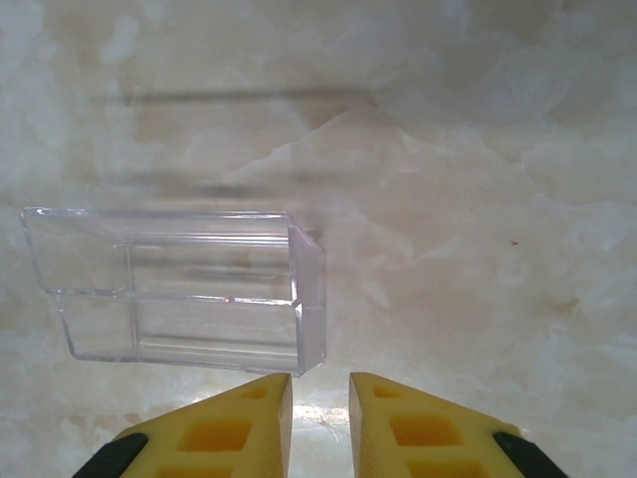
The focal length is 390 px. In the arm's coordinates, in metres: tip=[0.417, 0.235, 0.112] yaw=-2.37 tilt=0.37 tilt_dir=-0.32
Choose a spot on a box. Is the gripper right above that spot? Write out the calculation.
Box: at (180, 300)
Spot straight below the gripper: (355, 290)
Offset right in the picture ≈ -0.093 m
Offset up in the picture ≈ -0.008 m
Picture right, in the arm's axes = (cos(yaw), sin(yaw)) = (cos(-2.37), sin(-2.37)) = (-0.717, -0.697)
Picture up, in the arm's axes = (-sin(yaw), cos(yaw)) = (0.697, -0.717)
Move = offset right · picture right + offset up · picture up = -0.093 · (-0.717, -0.697) + (-0.008) · (0.697, -0.717) = (0.061, 0.071) m
Goal = tip + move = (0.417, 0.235) + (0.061, 0.071) = (0.478, 0.306) m
Length of the move = √(0.061² + 0.071²) = 0.094 m
Lined up (within 0.02 m)? 0.094 ≥ 0.02, so no
